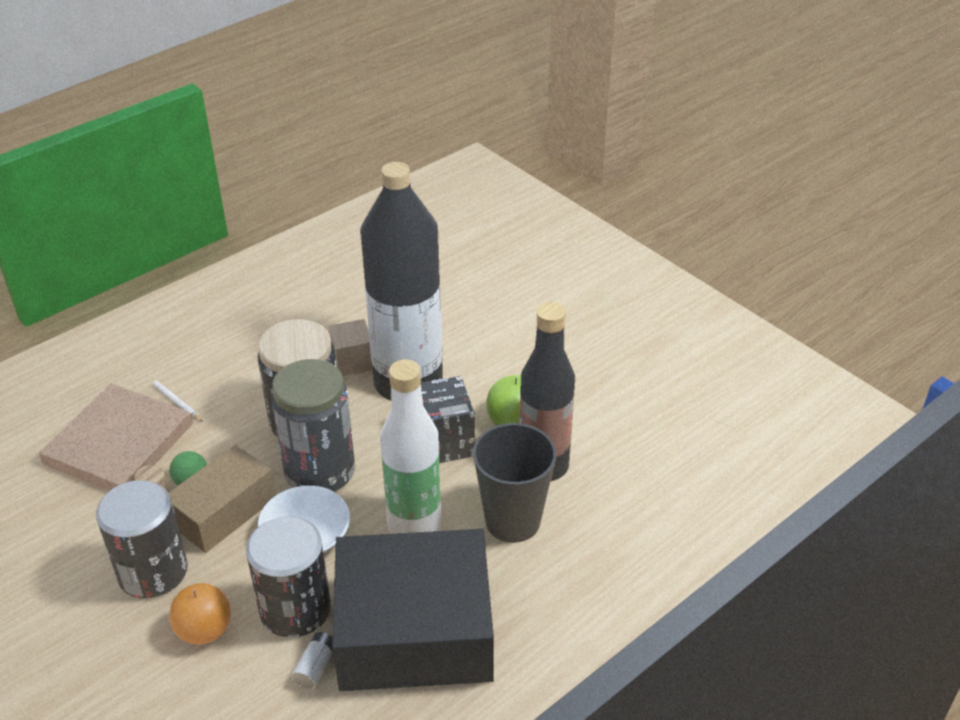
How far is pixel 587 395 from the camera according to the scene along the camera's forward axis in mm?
1453

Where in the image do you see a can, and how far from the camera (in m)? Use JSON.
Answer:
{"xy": [142, 539], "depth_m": 1.162}

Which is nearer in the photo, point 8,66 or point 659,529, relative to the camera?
point 659,529

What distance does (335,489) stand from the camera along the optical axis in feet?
4.357

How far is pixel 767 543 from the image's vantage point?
2.646ft

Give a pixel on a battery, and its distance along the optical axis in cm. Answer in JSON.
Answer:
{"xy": [313, 661], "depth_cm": 114.1}

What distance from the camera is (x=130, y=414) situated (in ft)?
4.596

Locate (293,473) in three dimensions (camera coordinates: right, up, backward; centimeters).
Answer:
(-20.9, -12.7, -131.1)

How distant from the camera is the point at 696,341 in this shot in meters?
1.527

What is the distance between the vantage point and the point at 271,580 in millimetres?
1124

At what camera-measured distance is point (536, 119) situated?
357.6cm

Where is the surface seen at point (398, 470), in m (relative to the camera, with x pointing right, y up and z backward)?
(-0.084, -0.114, -1.204)

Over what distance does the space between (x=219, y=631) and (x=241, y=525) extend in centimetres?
15.9

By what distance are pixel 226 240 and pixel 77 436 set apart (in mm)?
1806

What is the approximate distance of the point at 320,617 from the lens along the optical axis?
1.187m

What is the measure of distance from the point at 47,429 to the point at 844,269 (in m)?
2.195

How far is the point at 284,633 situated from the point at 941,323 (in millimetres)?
2168

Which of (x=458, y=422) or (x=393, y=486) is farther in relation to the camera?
(x=458, y=422)

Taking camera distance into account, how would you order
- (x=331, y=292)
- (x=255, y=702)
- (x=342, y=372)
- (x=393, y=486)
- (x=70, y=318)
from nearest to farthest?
(x=255, y=702)
(x=393, y=486)
(x=342, y=372)
(x=331, y=292)
(x=70, y=318)
